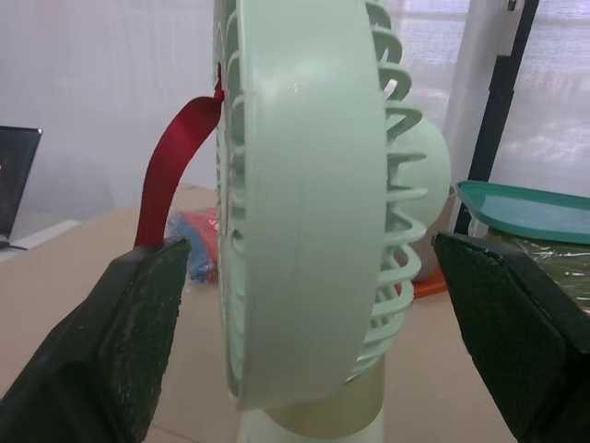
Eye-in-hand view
I'm checking: the surface at (392, 279) further than 10 centimeters from the camera? -> No.
I'm checking: the fan @ (295, 185) further than 2.5 centimeters from the camera? -> Yes.
I'm checking: the surface at (485, 128) further than 100 centimeters from the camera? -> No.
I'm checking: the surface at (254, 75) further than 8 centimeters from the camera? -> No.
